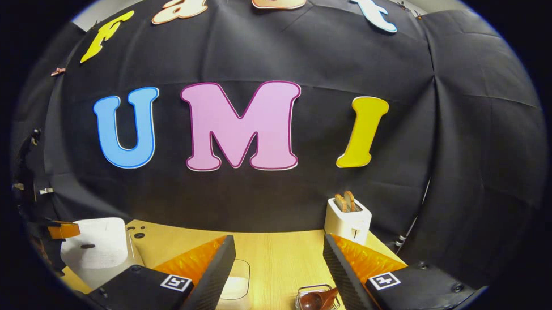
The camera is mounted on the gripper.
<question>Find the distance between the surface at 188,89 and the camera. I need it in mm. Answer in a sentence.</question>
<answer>The camera sees the surface at 188,89 at a depth of 467mm.</answer>
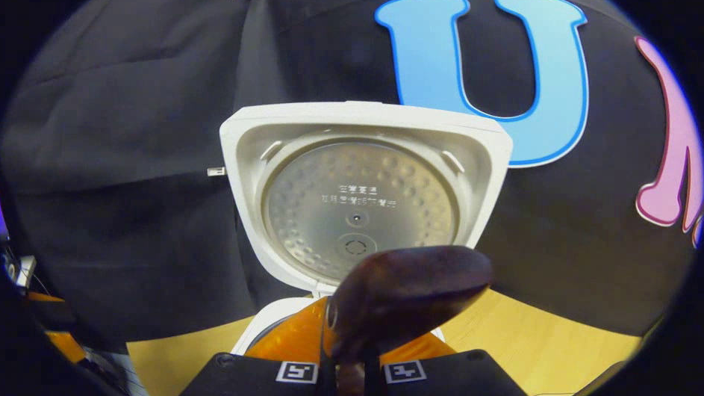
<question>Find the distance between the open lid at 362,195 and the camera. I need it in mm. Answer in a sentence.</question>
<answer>The camera sees the open lid at 362,195 at a depth of 205mm.</answer>
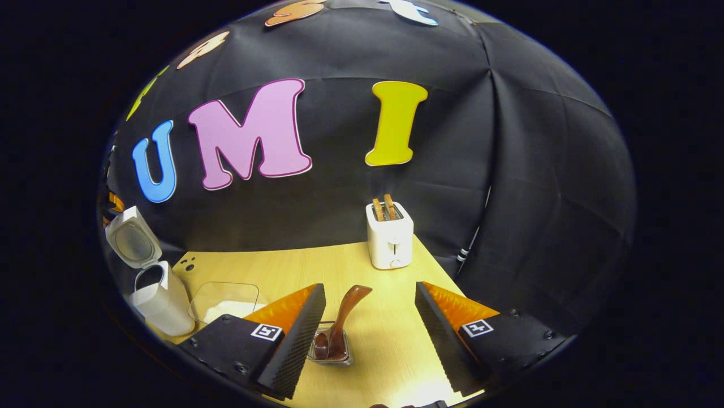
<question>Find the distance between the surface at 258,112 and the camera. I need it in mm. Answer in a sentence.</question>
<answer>The camera sees the surface at 258,112 at a depth of 342mm.</answer>
